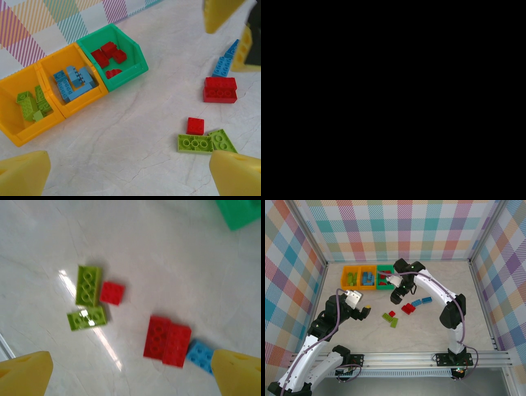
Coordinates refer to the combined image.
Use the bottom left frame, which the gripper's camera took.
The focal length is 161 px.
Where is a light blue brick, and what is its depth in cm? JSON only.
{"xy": [200, 353], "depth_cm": 23.5}
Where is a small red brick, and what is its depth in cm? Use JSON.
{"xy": [112, 293], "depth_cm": 24.5}
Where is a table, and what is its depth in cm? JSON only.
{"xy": [134, 245], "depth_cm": 24.8}
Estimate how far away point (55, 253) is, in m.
0.269
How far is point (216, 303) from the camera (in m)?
0.241
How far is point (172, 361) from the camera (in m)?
0.245
